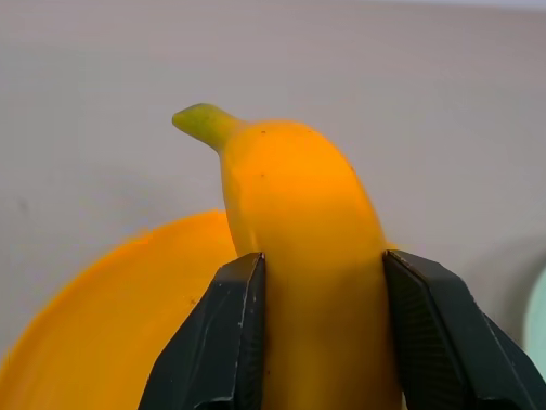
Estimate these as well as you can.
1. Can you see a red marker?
no
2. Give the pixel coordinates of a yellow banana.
[299, 216]
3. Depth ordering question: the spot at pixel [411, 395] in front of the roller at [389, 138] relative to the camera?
No roller in view, so I can't say.
